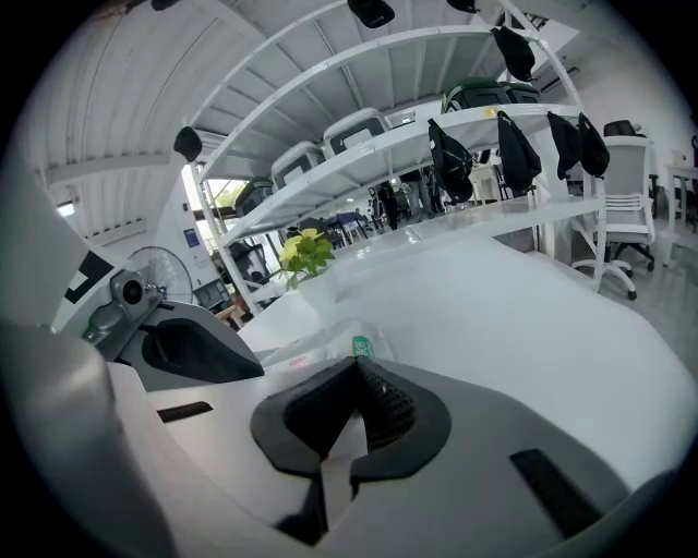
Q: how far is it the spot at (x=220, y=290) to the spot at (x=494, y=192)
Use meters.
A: About 6.149 meters, straight-line.
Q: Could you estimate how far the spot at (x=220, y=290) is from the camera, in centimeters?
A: I'd say 316.0 centimeters.
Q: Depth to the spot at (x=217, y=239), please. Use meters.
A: It's 0.763 meters away.
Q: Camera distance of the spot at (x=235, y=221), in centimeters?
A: Somewhere near 446.6 centimeters.
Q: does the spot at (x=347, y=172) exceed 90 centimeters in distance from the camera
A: no
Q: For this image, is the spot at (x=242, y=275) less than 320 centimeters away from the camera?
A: yes
